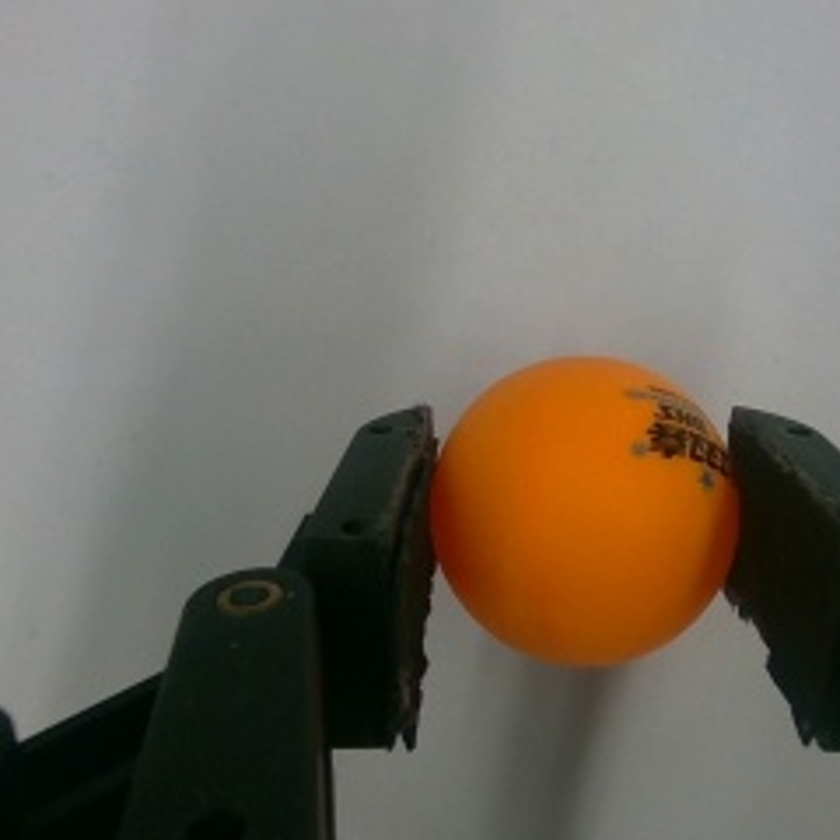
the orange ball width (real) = 3.4 centimeters
